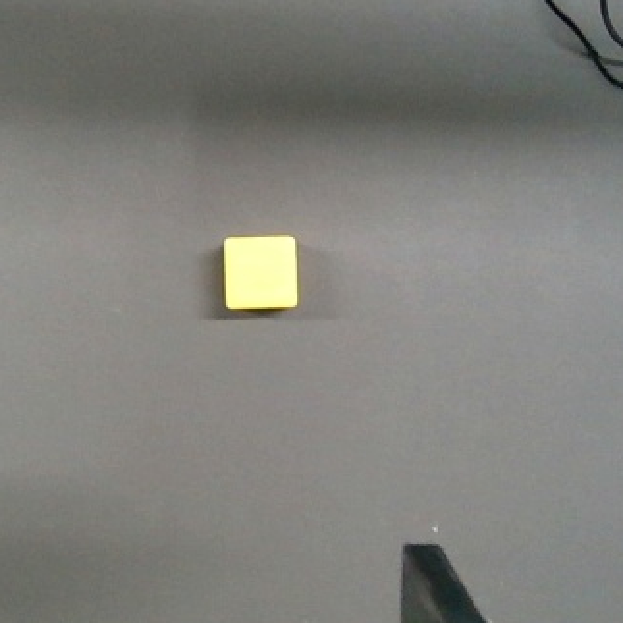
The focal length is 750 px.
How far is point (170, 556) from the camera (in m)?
0.588
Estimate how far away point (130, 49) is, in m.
0.580
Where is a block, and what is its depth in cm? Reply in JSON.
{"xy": [261, 265], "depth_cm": 53.0}
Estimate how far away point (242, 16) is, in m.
0.578
